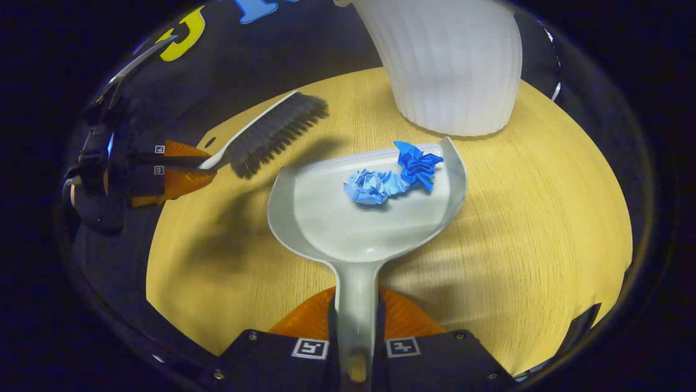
Query: Let me know the depth of the surface at (x=269, y=257). In cm, please. Answer in a sentence.
Result: The distance between the lens and the surface at (x=269, y=257) is 22.2 cm.
Query: Would you say the broom seen at (x=270, y=133) lies more than 40 cm from where the camera is?
Result: no
Query: Which one is farther, camera-wise: the surface at (x=269, y=120) or the surface at (x=436, y=266)? Answer in a sentence.
Result: As for the surface at (x=269, y=120) and the surface at (x=436, y=266), the farther away is the surface at (x=269, y=120).
Query: For this image, determine the depth of the grey dustpan seen at (x=362, y=219). In cm, please. Answer in a sentence.
Result: The grey dustpan seen at (x=362, y=219) has a depth from the camera of 19.8 cm.
Query: Okay, how far behind the surface at (x=423, y=66) does the surface at (x=512, y=196) sit? In cm, please. Answer in a sentence.
Result: The distance from the camera to the surface at (x=512, y=196) exceeds that to the surface at (x=423, y=66) by 2.6 cm.
Query: How far away from the viewer does the surface at (x=422, y=206) sit? In cm, please. Answer in a sentence.
Result: The distance from the camera to the surface at (x=422, y=206) is 18.4 cm.
Query: What's the distance from my viewpoint to the surface at (x=455, y=119)? In cm, please. Answer in a sentence.
Result: Relative to the camera, the surface at (x=455, y=119) sits at a depth of 19.3 cm.
